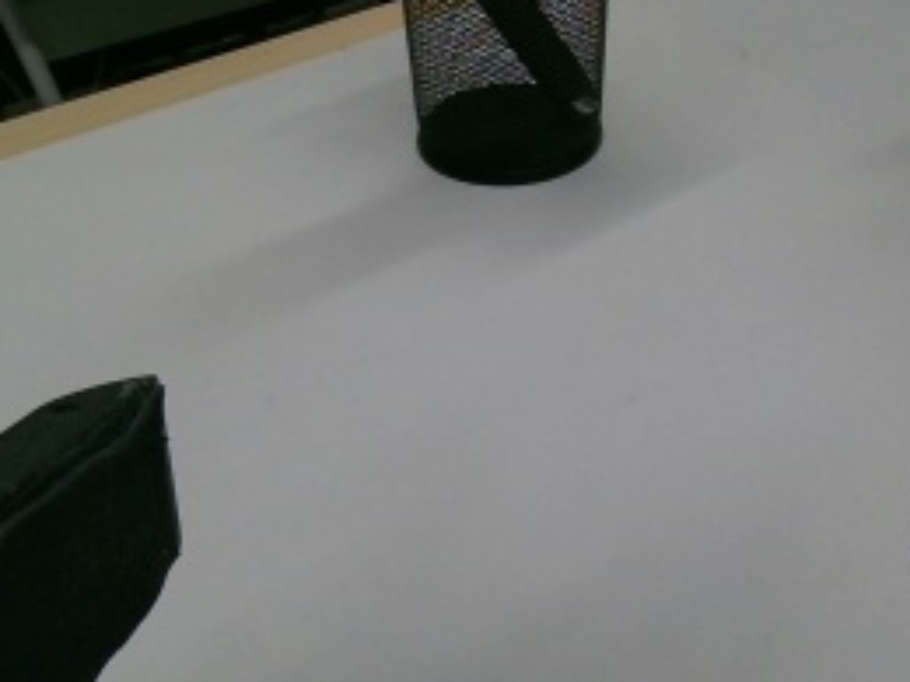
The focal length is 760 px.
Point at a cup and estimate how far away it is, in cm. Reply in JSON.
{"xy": [509, 78], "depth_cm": 28.8}
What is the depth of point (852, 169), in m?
0.32
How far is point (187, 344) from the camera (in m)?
0.26
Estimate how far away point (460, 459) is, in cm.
21.8
